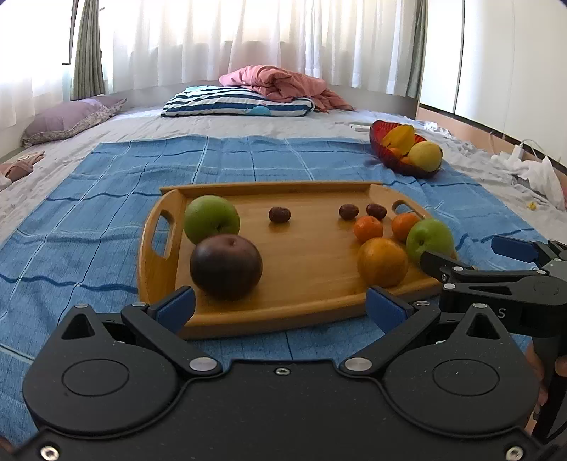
[request] Tell me how far into the scene point (x=301, y=143) sits, measured from the camera.
A. 20.9 cm
B. 46.3 cm
C. 68.9 cm
D. 31.1 cm
[reply] C. 68.9 cm
[request] What is the true 3D distance from the tray seen at (x=312, y=270) to point (x=249, y=262)?
A. 8.0 cm
B. 4.6 cm
C. 2.6 cm
D. 14.2 cm
[reply] A. 8.0 cm
[request] Does the gap between the lens and the tray seen at (x=312, y=270) exceed 40 cm?
A. Yes
B. No
[reply] B. No
[request] distance from camera to point (x=207, y=10)?
A. 120.3 cm
B. 59.9 cm
C. 29.8 cm
[reply] A. 120.3 cm
[request] What's the range from the camera to point (x=249, y=76)?
A. 286.2 cm
B. 179.8 cm
C. 113.0 cm
[reply] C. 113.0 cm
[request] I want to know how far point (x=274, y=293) is from the camera.
A. 24.4 cm
B. 12.9 cm
[reply] A. 24.4 cm
